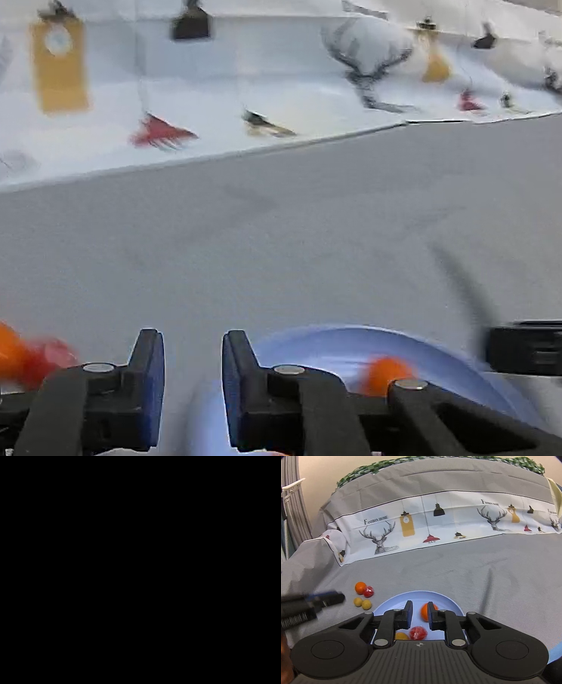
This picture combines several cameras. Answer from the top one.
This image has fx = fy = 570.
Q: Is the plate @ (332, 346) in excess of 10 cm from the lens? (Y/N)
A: Y
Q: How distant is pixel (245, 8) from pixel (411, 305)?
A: around 45.4 cm
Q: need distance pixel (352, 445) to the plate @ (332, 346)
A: around 27.7 cm
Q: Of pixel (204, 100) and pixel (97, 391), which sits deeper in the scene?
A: pixel (204, 100)
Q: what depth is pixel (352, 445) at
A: around 7.9 cm
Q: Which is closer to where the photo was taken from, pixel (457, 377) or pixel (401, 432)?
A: pixel (401, 432)
